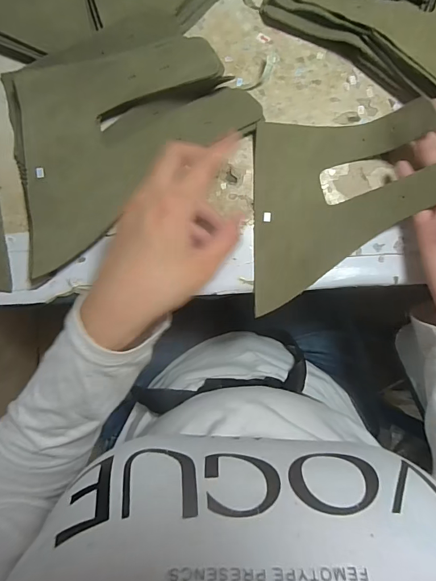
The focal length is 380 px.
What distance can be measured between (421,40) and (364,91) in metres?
0.054

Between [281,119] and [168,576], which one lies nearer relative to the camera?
[168,576]

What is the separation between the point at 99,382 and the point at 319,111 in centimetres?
27.2

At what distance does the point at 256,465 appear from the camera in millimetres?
219

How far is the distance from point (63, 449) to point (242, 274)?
182 millimetres

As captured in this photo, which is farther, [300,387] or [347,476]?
[300,387]

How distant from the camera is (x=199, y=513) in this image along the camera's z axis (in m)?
0.197

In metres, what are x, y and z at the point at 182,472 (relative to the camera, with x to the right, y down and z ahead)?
(-0.018, 0.093, 0.215)

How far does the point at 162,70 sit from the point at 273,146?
0.106 m

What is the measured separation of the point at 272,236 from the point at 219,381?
15.5 centimetres

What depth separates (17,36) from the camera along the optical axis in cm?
29.3

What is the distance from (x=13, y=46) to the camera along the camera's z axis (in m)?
0.300

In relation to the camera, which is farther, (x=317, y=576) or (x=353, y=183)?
(x=353, y=183)

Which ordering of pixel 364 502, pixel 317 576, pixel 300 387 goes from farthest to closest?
pixel 300 387 → pixel 364 502 → pixel 317 576

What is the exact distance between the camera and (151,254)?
23.3 centimetres

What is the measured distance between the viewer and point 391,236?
0.313 meters

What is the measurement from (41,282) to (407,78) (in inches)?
13.42

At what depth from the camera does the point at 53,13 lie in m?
0.291

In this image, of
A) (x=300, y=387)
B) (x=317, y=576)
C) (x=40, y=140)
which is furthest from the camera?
(x=300, y=387)

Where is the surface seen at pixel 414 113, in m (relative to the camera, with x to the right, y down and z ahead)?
(0.148, -0.132, 0.266)

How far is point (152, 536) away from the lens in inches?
7.44

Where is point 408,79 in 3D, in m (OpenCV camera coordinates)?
(0.154, -0.171, 0.285)

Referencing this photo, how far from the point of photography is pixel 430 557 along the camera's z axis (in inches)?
7.04
